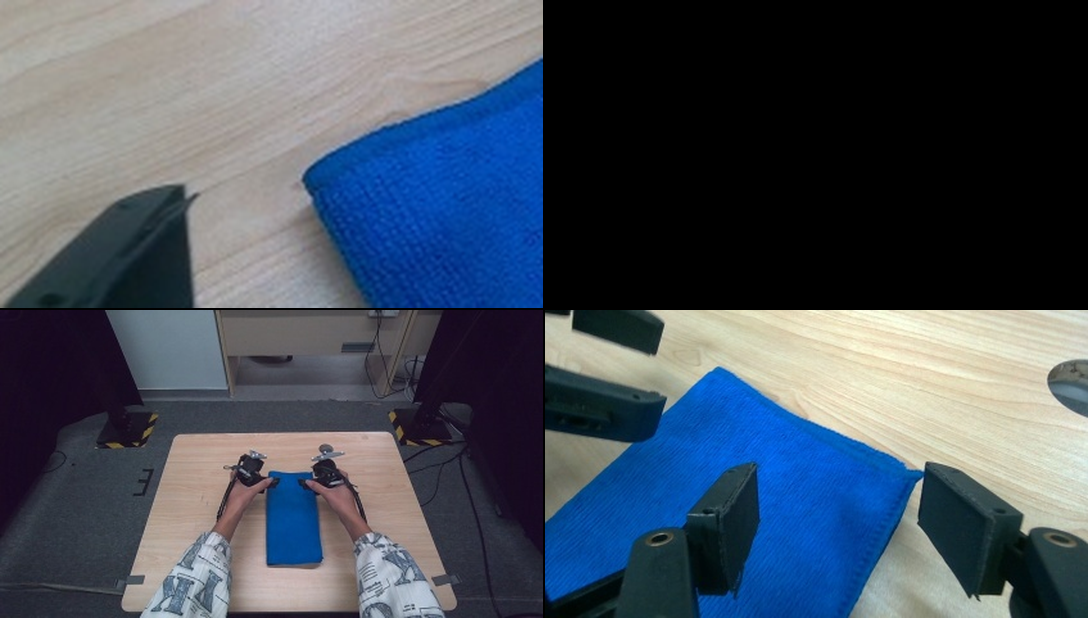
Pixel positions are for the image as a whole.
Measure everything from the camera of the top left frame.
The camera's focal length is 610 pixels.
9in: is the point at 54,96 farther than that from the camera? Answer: nope
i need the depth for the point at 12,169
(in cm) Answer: approximately 15.2cm
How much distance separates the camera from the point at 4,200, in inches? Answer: approximately 5.8in
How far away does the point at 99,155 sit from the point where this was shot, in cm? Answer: approximately 15.4cm
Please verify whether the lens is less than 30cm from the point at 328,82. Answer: yep
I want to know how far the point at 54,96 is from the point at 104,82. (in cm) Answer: approximately 1.3cm
